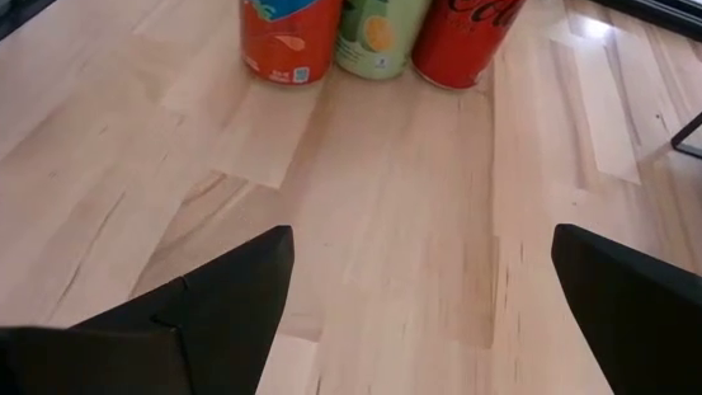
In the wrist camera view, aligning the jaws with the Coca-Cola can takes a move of 5 cm to the right and 6 cm up.
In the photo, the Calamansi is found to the left of the gripper.
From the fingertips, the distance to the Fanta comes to 19 cm.
